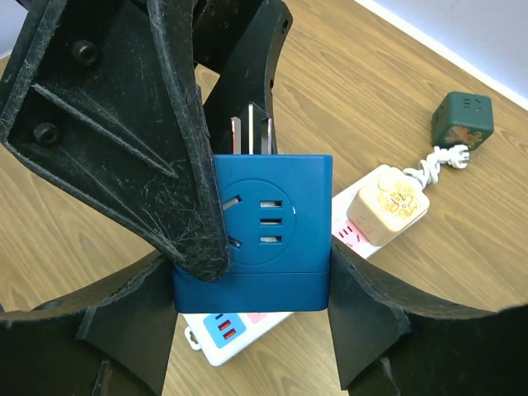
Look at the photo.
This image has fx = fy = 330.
Input: What is the current distance between the fingertips and the power strip seen at 219,334? Reply in plain English.
Output: From the fingertips, the distance to the power strip seen at 219,334 comes to 21.8 cm.
Input: What is the current distance between the fingertips and the dark green cube plug seen at 463,119? Reply in plain English.
Output: From the fingertips, the distance to the dark green cube plug seen at 463,119 comes to 37.7 cm.
Input: What is the current distance between the fingertips and the beige plug seen at 391,202? Reply in plain English.
Output: From the fingertips, the distance to the beige plug seen at 391,202 comes to 21.8 cm.
